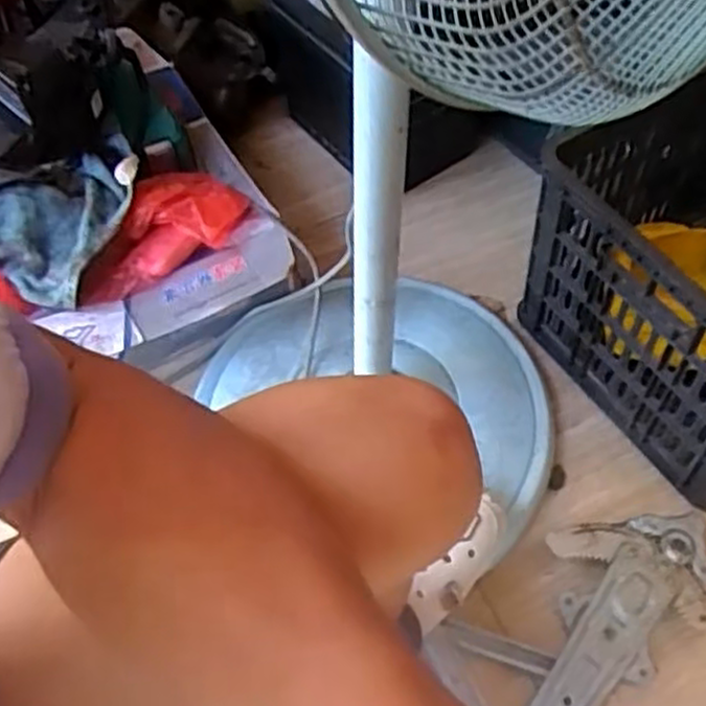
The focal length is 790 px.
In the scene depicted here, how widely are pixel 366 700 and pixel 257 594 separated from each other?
0.050 meters

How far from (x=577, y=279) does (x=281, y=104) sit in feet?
1.758

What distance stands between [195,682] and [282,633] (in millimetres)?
43

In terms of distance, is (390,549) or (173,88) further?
(173,88)

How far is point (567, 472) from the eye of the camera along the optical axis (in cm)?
83.1

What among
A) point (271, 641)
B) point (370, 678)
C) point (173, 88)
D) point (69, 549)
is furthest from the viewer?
point (173, 88)

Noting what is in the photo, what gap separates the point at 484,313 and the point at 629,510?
271mm

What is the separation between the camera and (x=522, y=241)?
98.2 cm

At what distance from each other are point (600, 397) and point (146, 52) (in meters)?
0.671

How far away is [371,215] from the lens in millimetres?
578

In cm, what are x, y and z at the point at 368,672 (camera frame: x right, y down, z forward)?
(0.6, 8.2, 21.5)

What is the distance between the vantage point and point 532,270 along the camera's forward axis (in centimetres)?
83.6

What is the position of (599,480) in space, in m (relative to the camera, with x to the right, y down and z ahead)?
(0.262, 0.131, 0.817)

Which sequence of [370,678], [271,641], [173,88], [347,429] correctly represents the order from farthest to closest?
1. [173,88]
2. [347,429]
3. [271,641]
4. [370,678]

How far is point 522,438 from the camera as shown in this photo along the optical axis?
81.0 centimetres

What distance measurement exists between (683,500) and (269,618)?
65.3cm

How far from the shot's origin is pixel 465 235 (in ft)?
3.272

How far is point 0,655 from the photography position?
366mm

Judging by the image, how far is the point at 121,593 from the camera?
0.924ft

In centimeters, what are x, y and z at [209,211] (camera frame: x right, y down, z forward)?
(-14.6, -15.2, 83.6)

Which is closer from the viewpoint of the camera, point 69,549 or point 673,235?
point 69,549

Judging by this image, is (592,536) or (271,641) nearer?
(271,641)

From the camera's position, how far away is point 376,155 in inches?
20.62
